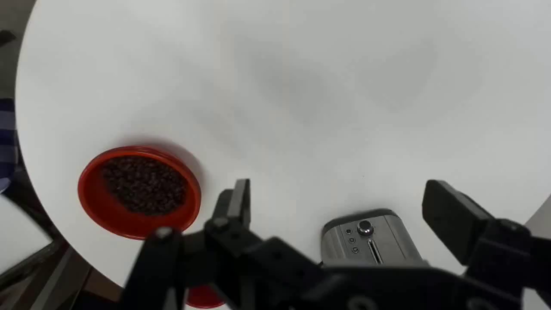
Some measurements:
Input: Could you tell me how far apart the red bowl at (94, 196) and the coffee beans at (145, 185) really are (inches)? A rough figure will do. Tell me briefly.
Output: Looks like 3 inches.
